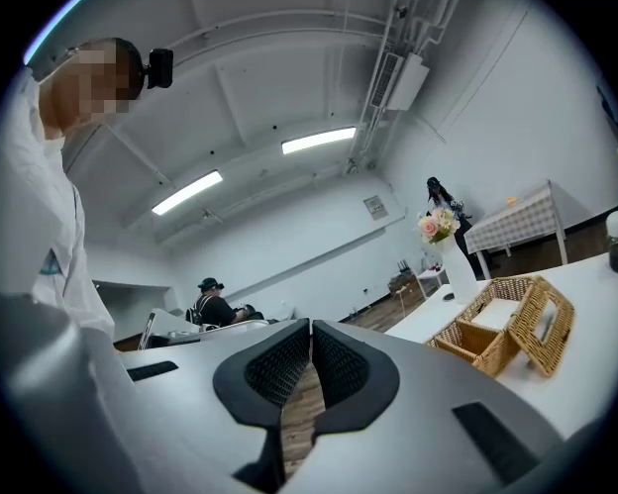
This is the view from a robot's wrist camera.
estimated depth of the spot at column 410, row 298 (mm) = 2242
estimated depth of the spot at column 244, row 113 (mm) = 1568
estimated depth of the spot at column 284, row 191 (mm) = 3125
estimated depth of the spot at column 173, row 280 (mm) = 2690
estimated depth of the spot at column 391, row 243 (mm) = 3073
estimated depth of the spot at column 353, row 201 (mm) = 3214
